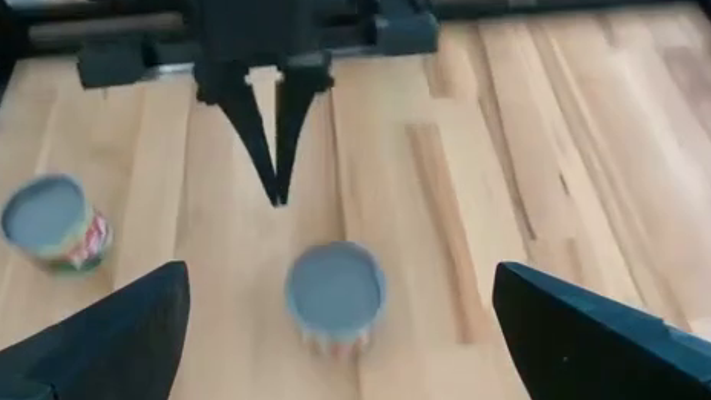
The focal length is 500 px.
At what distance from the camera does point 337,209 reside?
1.363 ft

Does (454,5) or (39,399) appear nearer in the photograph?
(39,399)

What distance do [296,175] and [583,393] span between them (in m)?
0.36

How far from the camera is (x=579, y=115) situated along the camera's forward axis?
476 millimetres

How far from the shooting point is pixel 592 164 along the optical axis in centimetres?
44.7

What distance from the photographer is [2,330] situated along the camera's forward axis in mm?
349

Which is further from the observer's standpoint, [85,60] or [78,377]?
[85,60]

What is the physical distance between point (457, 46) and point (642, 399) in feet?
1.61

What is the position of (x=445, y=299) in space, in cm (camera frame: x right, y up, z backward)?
(6.5, -7.3, -37.7)

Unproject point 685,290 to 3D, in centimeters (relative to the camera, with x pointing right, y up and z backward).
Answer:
(23.8, -6.6, -38.8)

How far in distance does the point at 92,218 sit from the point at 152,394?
1.051 ft

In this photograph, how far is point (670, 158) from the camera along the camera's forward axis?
452mm

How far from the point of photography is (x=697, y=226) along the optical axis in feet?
1.37

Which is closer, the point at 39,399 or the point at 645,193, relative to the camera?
the point at 39,399

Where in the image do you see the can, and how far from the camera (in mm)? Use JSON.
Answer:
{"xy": [336, 288], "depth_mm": 324}

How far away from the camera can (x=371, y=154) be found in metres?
0.45

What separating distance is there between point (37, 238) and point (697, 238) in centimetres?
49.5

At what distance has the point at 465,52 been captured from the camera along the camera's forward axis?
51.7 centimetres
